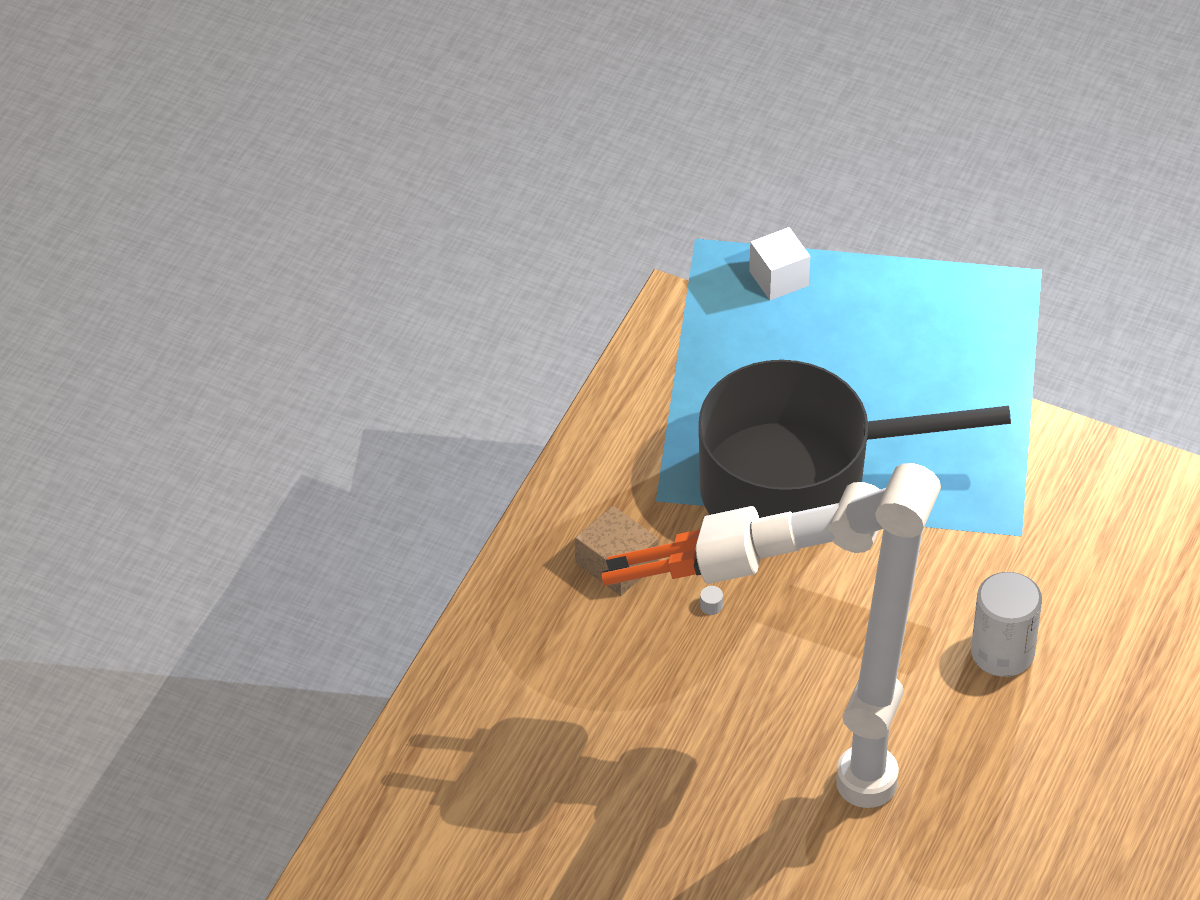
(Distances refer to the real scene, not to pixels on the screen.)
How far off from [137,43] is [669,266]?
0.970 metres

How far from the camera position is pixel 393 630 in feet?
18.449

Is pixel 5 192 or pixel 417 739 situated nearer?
pixel 417 739

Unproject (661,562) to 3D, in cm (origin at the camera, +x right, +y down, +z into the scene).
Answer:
(6.7, 12.3, 436.7)

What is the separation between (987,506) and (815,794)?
0.471 metres

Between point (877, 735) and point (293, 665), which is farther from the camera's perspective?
point (293, 665)

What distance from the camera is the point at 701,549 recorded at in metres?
4.331

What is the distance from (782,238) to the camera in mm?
4984

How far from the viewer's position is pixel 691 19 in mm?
6401

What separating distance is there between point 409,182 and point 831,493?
166.0cm

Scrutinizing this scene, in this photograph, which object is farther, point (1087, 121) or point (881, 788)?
point (1087, 121)

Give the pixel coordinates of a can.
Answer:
(1006, 624)

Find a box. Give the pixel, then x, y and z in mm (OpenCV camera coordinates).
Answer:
[611,541], at (13, 107, 4685)

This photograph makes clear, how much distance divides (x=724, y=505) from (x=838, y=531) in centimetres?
41.6

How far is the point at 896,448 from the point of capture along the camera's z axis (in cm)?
483.8

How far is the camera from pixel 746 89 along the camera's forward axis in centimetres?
630.0

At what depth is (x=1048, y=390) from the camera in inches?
232.35

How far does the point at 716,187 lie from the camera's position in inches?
242.74

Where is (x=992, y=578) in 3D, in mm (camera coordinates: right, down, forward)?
(449, 147, 4573)
